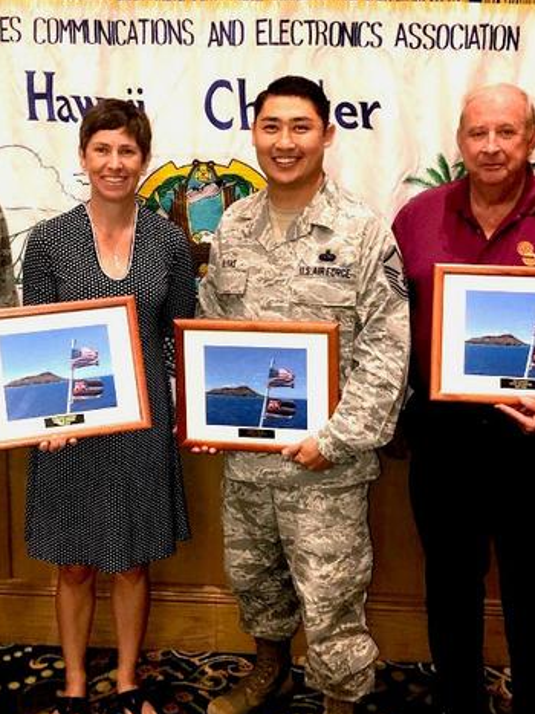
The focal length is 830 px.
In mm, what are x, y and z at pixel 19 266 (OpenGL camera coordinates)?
(-727, 264, -2391)

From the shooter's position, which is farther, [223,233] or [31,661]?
[31,661]

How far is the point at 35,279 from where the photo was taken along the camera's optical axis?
199 centimetres

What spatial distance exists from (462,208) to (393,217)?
0.38 m

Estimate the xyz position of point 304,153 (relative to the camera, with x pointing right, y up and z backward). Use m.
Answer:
(0.08, 0.46, -1.87)

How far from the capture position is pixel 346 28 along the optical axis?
226 centimetres

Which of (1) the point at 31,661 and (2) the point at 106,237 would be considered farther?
(1) the point at 31,661

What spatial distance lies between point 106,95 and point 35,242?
0.57 meters

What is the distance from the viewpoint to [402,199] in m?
2.36

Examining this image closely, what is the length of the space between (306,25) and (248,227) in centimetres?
67

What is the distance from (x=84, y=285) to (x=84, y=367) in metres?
0.20

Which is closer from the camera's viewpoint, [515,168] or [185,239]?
[515,168]

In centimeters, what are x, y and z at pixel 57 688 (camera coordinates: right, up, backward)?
(-62, -98, -245)

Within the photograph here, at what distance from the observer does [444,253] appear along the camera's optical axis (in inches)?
78.2

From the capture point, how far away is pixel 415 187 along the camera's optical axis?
2350mm

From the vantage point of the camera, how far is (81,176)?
7.68 ft

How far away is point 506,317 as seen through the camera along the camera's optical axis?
1.87m

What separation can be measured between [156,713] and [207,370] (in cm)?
107

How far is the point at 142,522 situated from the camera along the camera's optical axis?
6.87ft

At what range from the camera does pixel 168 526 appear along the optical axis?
213cm

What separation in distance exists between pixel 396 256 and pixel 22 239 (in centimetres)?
111
